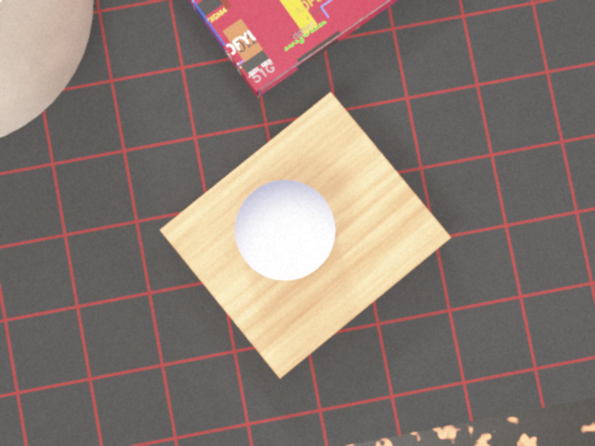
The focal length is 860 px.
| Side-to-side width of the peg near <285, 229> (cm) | 4 |
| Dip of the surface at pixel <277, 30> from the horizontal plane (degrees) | 0 |
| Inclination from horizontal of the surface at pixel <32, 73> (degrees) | 85 |
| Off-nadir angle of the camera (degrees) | 4 |
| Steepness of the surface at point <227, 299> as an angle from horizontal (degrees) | 0 |
